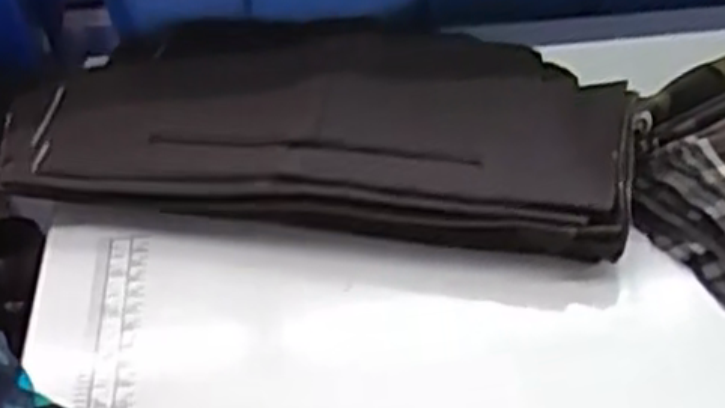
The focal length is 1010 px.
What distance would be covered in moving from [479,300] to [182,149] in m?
0.16

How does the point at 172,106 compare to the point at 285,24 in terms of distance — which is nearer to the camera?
the point at 172,106

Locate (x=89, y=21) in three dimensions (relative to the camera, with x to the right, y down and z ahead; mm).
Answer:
(-167, -111, 606)

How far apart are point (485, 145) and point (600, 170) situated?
0.184 feet

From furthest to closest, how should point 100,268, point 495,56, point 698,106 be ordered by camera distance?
1. point 495,56
2. point 698,106
3. point 100,268

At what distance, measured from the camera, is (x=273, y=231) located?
0.45 meters

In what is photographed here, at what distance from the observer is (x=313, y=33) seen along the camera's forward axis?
56.3 cm

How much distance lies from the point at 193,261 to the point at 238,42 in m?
0.16

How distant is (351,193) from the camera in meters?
0.44

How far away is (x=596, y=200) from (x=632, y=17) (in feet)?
0.72

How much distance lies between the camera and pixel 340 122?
493mm

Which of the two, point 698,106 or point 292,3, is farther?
point 292,3

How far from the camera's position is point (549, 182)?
44.1 cm

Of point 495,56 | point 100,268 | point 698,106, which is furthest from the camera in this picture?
point 495,56

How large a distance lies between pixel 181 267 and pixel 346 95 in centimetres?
13.5

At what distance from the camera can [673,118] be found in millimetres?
482

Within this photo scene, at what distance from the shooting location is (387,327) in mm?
440

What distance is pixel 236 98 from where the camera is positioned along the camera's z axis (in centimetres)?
51.7

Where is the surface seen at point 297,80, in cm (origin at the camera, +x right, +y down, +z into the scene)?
(-3.5, -6.6, 53.6)

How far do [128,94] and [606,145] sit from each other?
240mm

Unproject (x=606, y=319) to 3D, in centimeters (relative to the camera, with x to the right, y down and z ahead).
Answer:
(10.1, 4.8, 42.7)

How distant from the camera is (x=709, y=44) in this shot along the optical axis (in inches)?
23.16

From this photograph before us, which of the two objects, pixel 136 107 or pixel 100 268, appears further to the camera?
pixel 136 107
